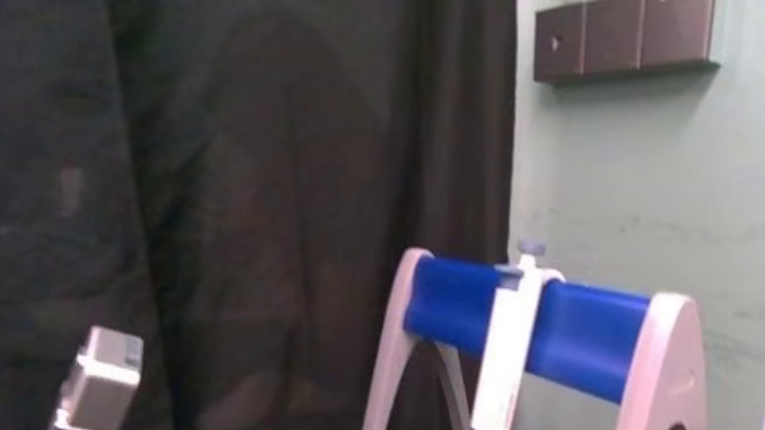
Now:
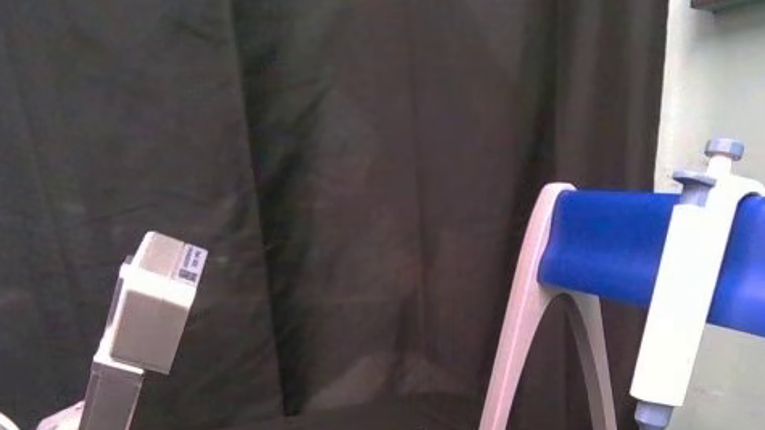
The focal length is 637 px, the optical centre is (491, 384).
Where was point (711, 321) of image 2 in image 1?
[528, 370]
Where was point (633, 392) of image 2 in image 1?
[473, 425]
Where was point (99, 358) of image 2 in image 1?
[57, 423]
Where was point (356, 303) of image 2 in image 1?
[243, 333]
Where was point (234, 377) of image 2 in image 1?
hidden
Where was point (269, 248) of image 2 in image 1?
[158, 286]
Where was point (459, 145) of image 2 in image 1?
[336, 191]
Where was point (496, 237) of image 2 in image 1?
[372, 271]
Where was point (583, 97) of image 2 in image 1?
[446, 150]
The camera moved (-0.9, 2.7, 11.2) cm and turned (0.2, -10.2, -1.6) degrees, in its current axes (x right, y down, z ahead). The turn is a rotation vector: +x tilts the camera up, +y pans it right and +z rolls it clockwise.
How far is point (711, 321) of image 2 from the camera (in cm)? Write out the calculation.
Match in image 1: (528, 370)
Lens distortion: small
Without the rotation = (528, 370) rotated by (-0.2, 10.2, 1.6) degrees = (645, 375)
Disparity in x = 645 - 711 = -66 px
Pixels from centre = 645 - 491 = 154 px
Depth = (focal length × move right - pixels from centre × move ahead) / disparity = (637 × (-0.9) - 154 × 11.2) / (-66) = (-573.3 - 1724.8) / (-66) = -2298.1 / (-66) = 34.8 cm
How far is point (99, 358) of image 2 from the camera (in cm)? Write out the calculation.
Match in image 1: (57, 423)
Lens distortion: small
Without the rotation = (57, 423) rotated by (-0.2, 10.2, 1.6) degrees = (206, 412)
Disparity in x = 206 - 99 = 107 px
Pixels from centre = 206 - 491 = -285 px
Depth = (focal length × move right - pixels from centre × move ahead) / disparity = (637 × (-0.9) - (-285) × 11.2) / 107 = (-573.3 - (-3192)) / 107 = 2618.7 / 107 = 24.5 cm
